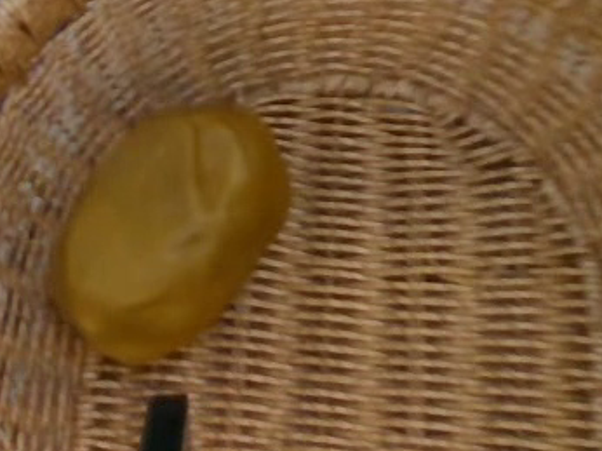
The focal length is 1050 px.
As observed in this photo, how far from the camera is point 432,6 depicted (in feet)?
1.230

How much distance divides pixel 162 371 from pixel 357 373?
0.065 meters

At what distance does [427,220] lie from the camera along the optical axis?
369 millimetres

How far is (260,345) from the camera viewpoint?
1.165 ft

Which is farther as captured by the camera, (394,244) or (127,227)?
(394,244)

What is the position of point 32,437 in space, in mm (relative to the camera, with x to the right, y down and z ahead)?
(-86, 68, 333)

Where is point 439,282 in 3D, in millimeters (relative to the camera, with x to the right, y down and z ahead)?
(47, 19, 360)

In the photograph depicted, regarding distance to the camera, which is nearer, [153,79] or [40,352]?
[40,352]

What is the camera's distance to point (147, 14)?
364 millimetres

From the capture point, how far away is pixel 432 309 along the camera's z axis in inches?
14.08

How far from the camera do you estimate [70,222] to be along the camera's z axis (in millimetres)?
320

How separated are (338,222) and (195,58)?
79mm

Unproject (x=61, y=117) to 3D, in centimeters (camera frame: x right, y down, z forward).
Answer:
(-8.3, -3.8, 36.2)

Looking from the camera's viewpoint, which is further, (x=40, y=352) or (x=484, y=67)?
(x=484, y=67)

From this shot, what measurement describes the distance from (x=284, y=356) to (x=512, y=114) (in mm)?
116

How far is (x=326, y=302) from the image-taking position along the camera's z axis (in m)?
0.359

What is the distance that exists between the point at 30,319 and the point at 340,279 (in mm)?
106

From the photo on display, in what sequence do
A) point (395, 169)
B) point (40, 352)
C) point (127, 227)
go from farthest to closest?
point (395, 169)
point (40, 352)
point (127, 227)

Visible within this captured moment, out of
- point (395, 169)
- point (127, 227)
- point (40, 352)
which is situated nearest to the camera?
point (127, 227)

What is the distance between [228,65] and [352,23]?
0.154 feet

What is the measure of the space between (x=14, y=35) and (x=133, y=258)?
0.284 feet

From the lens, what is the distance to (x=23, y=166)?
1.161 ft

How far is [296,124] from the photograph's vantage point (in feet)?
1.257
